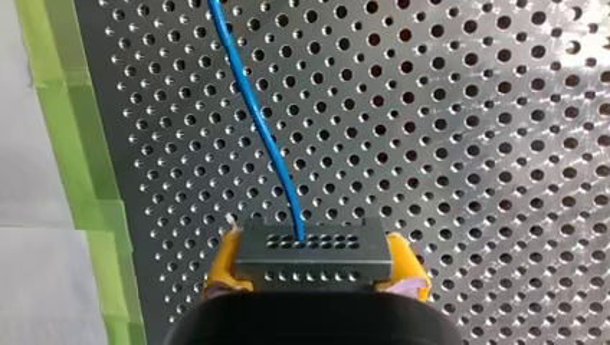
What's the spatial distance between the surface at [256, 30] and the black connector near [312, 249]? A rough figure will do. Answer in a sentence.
The 3D distance between the surface at [256, 30] and the black connector near [312, 249] comes to 223 mm.

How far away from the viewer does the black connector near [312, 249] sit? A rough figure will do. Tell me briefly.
The black connector near [312, 249] sits 118 mm from the camera.

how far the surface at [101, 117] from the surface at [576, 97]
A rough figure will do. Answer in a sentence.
The vector from the surface at [101, 117] to the surface at [576, 97] has a length of 336 mm.

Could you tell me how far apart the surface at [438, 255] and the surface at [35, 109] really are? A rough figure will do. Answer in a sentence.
Measured point to point, the surface at [438, 255] and the surface at [35, 109] are 334 mm apart.

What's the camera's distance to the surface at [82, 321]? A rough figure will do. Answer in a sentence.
Along the camera's viewing axis, the surface at [82, 321] is 402 mm out.

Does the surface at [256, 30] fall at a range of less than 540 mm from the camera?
yes

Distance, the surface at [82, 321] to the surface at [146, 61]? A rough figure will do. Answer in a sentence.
The actual distance between the surface at [82, 321] and the surface at [146, 61] is close to 249 mm.

